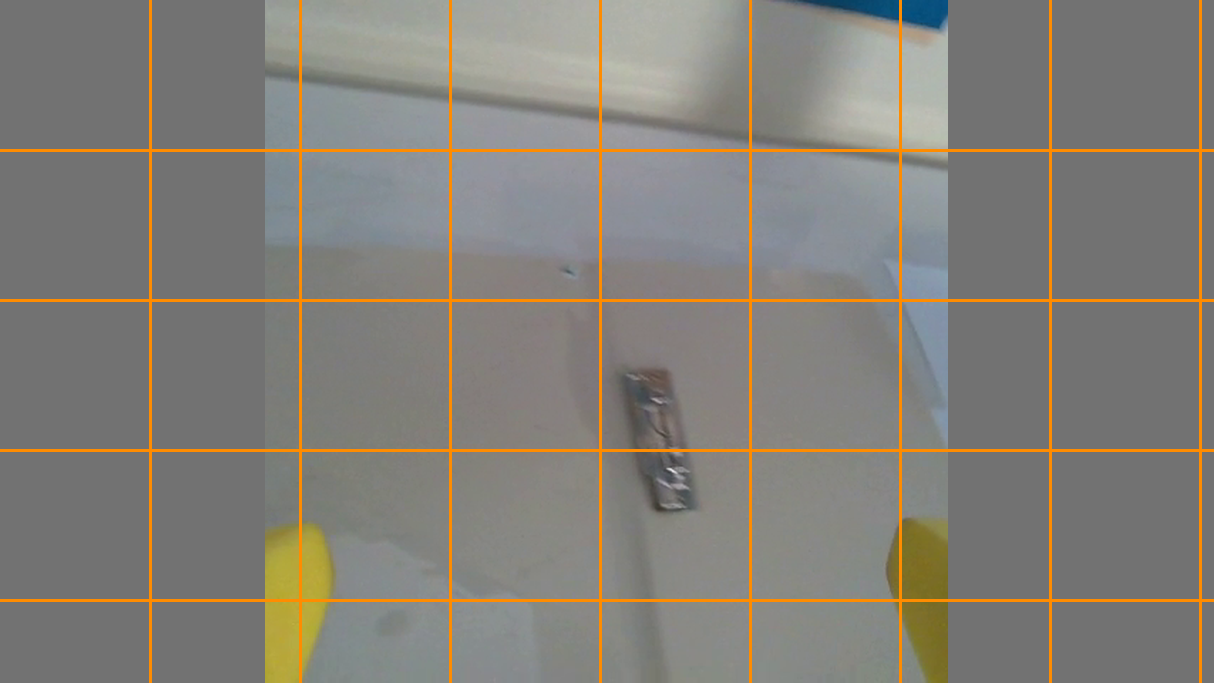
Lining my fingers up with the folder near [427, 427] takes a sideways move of 10cm to the left.
